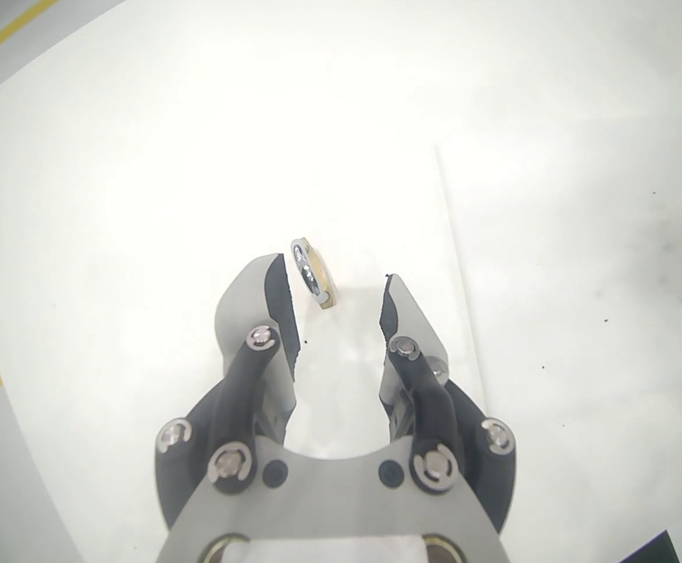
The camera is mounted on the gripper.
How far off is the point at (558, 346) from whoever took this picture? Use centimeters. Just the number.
18.3

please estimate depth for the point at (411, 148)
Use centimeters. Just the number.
19.9

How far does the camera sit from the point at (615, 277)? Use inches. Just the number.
7.3

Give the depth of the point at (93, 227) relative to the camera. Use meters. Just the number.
0.204

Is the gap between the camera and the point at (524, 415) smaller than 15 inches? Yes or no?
yes

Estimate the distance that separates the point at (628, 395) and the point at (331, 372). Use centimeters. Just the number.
20.5

